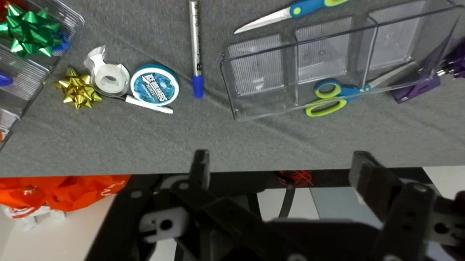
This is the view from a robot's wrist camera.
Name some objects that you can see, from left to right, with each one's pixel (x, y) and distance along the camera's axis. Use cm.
- clear plastic divided tray: [29, 74], 38.7 cm
- green gift bow: [30, 32], 34.2 cm
- red plastic bag: [65, 194], 146.2 cm
- round blue mint container: [157, 85], 44.3 cm
- silver blue marker: [197, 77], 43.8 cm
- clear plastic divided tray: [278, 73], 46.2 cm
- blue green scissors: [339, 90], 49.4 cm
- purple stapler: [401, 95], 50.5 cm

